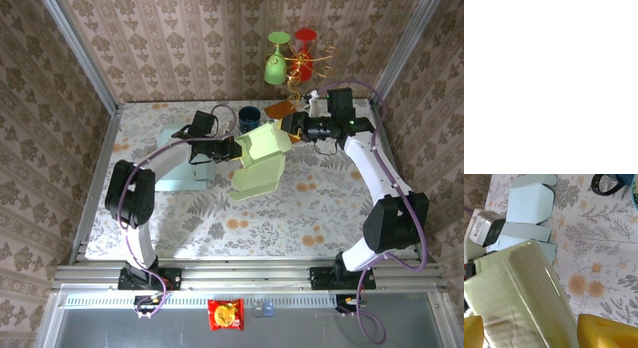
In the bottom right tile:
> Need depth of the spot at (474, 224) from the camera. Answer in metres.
Roughly 0.238 m from the viewpoint.
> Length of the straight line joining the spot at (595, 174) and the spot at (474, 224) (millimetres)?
195 mm or so.
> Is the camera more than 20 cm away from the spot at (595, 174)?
Yes
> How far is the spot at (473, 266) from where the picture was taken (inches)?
Close to 9.1 in.
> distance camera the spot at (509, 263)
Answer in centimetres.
Around 9.0 cm.
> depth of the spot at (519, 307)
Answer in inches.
Close to 3.7 in.
